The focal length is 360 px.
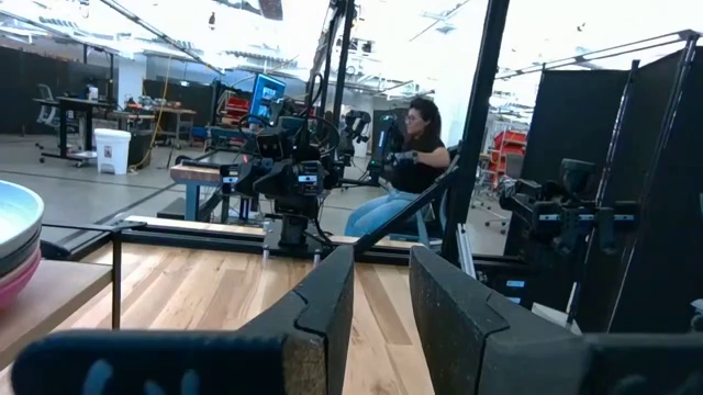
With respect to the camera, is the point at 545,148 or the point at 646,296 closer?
the point at 646,296

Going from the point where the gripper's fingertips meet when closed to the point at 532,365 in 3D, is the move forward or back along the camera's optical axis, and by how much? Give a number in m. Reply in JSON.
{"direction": "back", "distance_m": 0.061}

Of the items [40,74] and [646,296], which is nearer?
[646,296]

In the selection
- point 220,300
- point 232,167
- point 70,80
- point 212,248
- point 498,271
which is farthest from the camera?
point 70,80

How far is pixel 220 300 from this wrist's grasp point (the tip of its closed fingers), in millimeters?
508

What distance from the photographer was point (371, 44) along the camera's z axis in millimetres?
4642

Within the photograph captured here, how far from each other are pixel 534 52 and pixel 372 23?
198.0 centimetres

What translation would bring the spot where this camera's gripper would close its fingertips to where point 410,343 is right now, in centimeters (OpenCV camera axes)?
(7.0, 18.5, 39.6)

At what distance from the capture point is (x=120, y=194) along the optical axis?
4.05 meters

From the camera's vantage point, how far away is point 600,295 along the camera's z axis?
220.1 centimetres

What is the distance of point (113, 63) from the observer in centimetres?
493.2

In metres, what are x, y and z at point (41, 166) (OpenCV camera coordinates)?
(-4.290, -0.475, 4.830)

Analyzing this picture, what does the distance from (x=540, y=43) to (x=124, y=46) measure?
210.78 inches

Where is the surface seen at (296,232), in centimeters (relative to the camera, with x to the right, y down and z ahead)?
(-12.4, 6.7, 76.7)

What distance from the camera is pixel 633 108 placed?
2.18m

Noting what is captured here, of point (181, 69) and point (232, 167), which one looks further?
point (181, 69)

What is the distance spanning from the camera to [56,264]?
0.27m

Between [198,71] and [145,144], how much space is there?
1.35m

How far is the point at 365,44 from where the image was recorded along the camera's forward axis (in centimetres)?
463.5

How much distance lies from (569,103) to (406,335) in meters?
2.48

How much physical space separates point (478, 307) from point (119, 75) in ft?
20.68

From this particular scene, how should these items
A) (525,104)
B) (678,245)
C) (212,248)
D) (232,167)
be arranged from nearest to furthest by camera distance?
(232,167), (212,248), (678,245), (525,104)

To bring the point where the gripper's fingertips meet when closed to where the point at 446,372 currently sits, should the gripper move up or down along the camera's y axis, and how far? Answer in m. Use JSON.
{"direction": "down", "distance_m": 0.019}

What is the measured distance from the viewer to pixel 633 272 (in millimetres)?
1964

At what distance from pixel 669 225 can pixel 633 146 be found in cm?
51.6

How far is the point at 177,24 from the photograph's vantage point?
472.8cm

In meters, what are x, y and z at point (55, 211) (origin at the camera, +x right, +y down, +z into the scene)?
(-2.752, 0.096, 3.246)
